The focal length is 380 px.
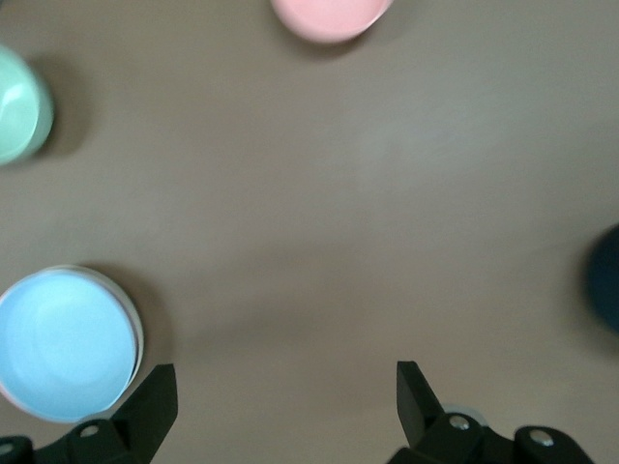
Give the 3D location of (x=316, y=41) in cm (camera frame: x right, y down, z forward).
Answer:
(0.6, -22.7, 43.9)

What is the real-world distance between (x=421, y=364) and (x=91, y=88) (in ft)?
1.875

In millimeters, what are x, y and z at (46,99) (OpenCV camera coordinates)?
(-333, -169, 466)

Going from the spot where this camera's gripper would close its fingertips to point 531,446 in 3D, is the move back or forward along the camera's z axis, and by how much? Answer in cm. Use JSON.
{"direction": "back", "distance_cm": 7.1}

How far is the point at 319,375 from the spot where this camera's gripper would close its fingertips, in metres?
0.370

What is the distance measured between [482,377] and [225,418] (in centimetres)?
35.5

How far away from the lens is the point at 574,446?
94 mm

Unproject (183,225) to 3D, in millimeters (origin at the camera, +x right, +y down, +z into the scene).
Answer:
(-173, -11, 504)

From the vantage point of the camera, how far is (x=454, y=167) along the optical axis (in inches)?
18.41

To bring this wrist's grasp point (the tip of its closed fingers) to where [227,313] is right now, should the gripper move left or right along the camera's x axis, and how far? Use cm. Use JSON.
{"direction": "left", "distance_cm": 10.4}

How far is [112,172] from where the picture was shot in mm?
504

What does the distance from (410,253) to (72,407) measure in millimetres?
489

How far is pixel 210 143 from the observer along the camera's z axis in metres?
0.492

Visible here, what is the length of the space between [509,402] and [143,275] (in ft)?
1.706

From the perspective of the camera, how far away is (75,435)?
10.2 cm

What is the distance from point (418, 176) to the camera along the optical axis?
0.471m

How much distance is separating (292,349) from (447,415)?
420 mm

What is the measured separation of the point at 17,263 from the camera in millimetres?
530

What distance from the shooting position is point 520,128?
1.508 ft

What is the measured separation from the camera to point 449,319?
0.490 meters

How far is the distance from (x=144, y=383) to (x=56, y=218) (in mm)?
494

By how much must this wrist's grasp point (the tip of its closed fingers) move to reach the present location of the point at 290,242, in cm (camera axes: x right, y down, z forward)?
(-1.7, -4.8, 33.3)
